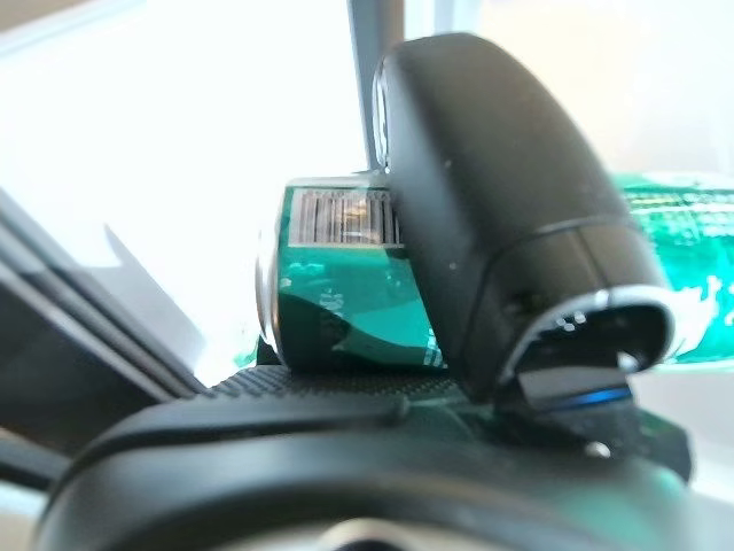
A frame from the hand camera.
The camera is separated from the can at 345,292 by 0.072 m.
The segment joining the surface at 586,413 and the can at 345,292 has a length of 0.045 m.
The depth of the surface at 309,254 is 0.072 m.
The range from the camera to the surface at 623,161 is 0.296 m.
